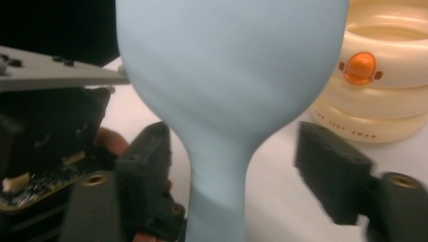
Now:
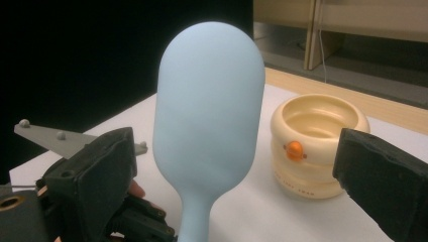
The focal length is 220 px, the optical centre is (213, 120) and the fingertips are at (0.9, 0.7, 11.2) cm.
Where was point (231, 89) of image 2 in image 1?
out of view
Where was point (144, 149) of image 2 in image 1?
[124, 77]
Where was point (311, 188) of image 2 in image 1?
[374, 127]
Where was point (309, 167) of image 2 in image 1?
[377, 96]
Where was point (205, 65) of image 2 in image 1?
out of view
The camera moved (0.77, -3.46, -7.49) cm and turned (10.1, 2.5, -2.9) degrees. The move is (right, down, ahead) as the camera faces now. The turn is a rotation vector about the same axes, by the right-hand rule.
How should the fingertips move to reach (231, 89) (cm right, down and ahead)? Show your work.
In image 1: out of view, so can't triangulate
Estimated depth ~ 12.7 cm
Right of the camera = (x - centre x) * depth / focal length = (231 - 213) * 12.7 / 220 = 1.0 cm
Down from the camera = (y - centre y) * depth / focal length = (89 - 120) * 12.7 / 220 = -1.8 cm
From the fingertips = (right, down, depth) - fingertips = (1.0, -1.8, 12.7) - (0.9, 0.7, 11.2) = (0.1, -2.5, 1.5) cm
If I closed now, would that point be between the fingertips? no
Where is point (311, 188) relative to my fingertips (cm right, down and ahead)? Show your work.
In image 1: (374, 127)
Lens distortion: small
Without the rotation = (374, 127) rotated by (-10.1, -2.5, 2.9) degrees = (362, 174)
Shift in x = 362 - 311 = 51 px
Pixels from centre = 362 - 213 = 149 px
Depth = (focal length * move right - pixels from centre * move ahead) / shift = (220 * 0.77 - 149 * (-7.49)) / 51 = (169.4 - (-1116.01)) / 51 = 1285.41 / 51 = 25.2 cm
Right of the camera = (x - centre x) * depth / focal length = (311 - 213) * 25.2 / 220 = 11.2 cm
Down from the camera = (y - centre y) * depth / focal length = (188 - 120) * 25.2 / 220 = 7.8 cm
From the fingertips = (right, down, depth) - fingertips = (11.2, 7.8, 25.2) - (0.9, 0.7, 11.2) = (10.3, 7.1, 14.0) cm
If I closed now, would that point be between the fingertips? no
